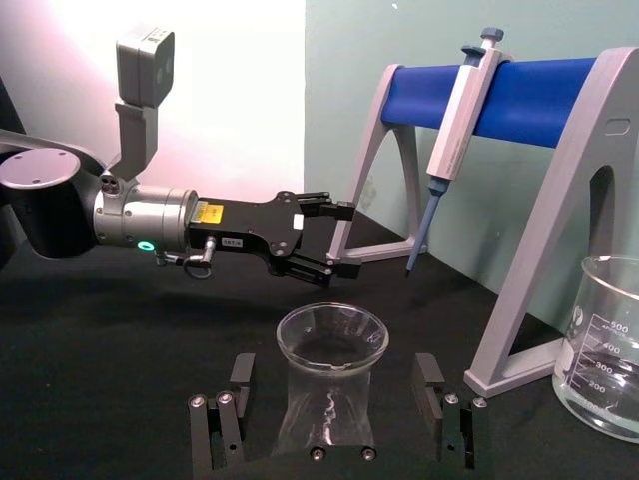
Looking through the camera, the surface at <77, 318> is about 419 mm away.
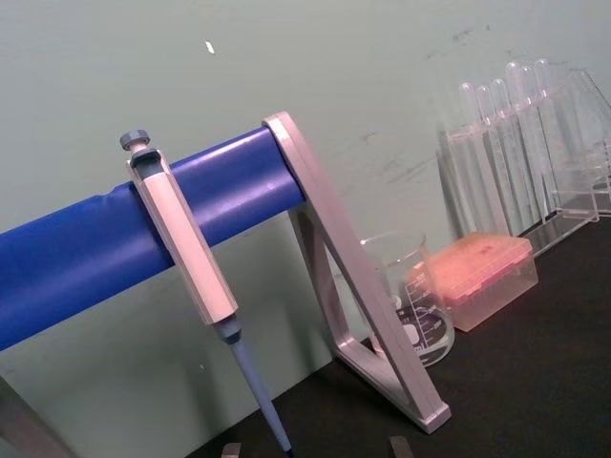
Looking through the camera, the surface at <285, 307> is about 407 mm away.
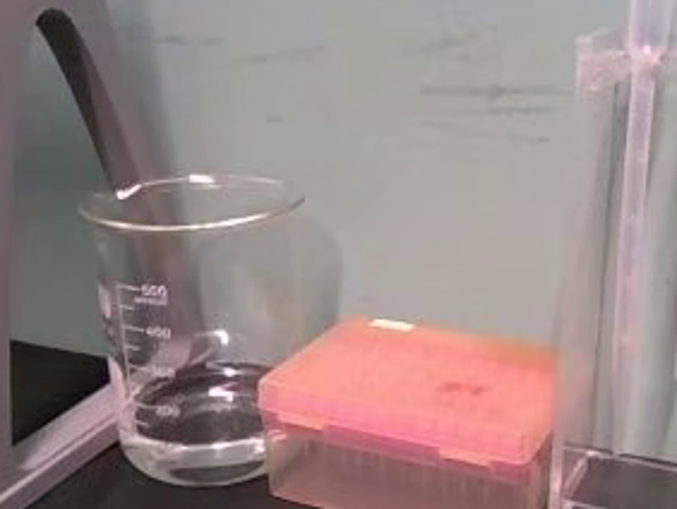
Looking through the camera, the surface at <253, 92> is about 458 mm away.
